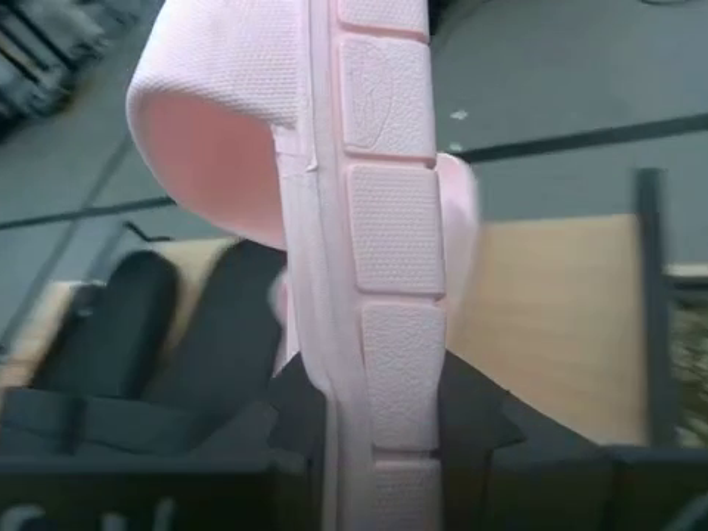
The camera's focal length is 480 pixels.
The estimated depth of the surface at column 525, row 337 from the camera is 25 centimetres.
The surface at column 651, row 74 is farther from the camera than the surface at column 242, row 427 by 126 centimetres.
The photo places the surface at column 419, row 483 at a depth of 8 centimetres.
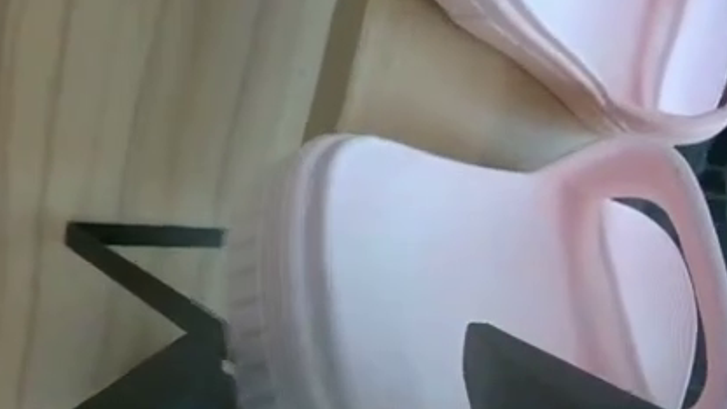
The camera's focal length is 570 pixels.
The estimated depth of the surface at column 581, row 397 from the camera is 8 centimetres.
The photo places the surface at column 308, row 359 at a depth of 10 centimetres.
